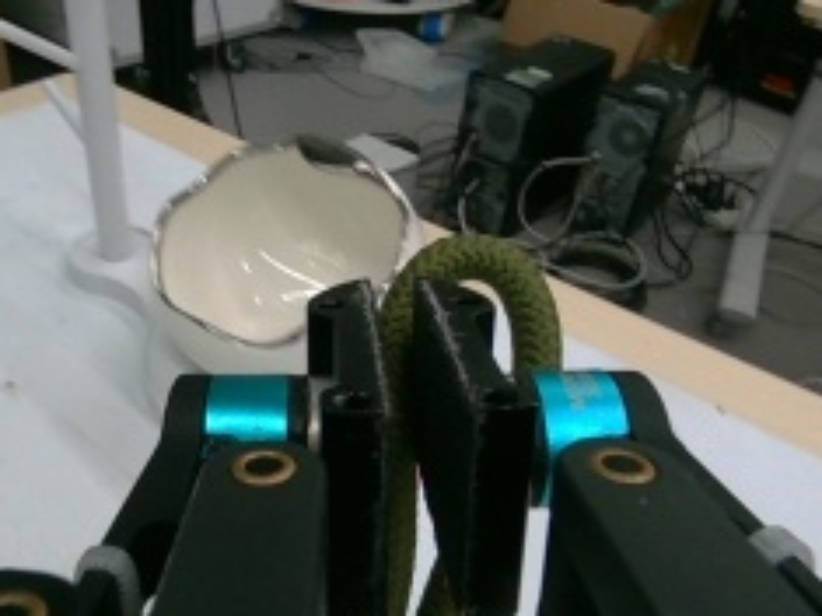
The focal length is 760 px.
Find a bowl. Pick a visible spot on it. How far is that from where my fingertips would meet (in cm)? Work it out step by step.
Where the fingertips would meet: at (374, 362), depth ≈ 11.2 cm
Bowl: at (292, 222), depth ≈ 39.8 cm
Forward = object depth − fingertip depth = 39.8 − 11.2 = 28.6 cm
Right of the fingertips ≈ -2.0 cm
Down from the fingertips ≈ -5.6 cm
Total distance = √(forward² + right² + down²) = √(28.6² + (-2.0)² + (-5.6)²) = 29.2 cm
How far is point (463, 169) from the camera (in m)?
1.727
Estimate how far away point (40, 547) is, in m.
0.321
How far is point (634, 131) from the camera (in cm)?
162.5
